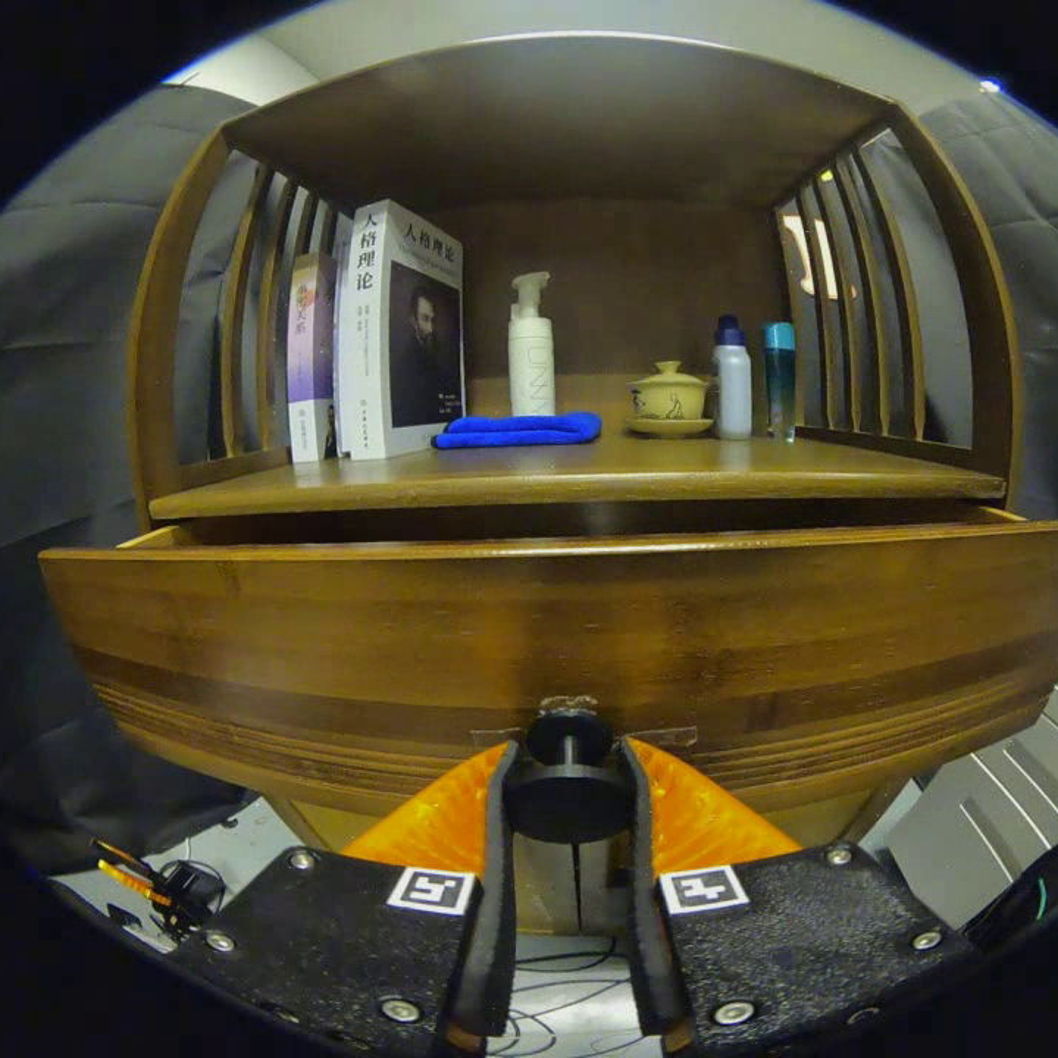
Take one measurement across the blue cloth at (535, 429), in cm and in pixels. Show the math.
Actual span ≈ 14.1 cm
Edge pixels: (439, 434), (601, 426)
Apparent span = √((601 - 439)² + (434 - 426)²) = 162 px
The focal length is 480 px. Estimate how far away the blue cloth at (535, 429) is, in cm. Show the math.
Depth = focal length × actual span / apparent span = 480 × 14.1 / 162 = 41.8 cm
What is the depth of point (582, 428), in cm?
39.5
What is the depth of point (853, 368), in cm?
36.0
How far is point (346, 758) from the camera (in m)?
0.16
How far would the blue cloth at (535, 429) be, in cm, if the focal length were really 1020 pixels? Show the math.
Depth = focal length × actual span / apparent span = 1020 × 14.1 / 162 = 88.8 cm
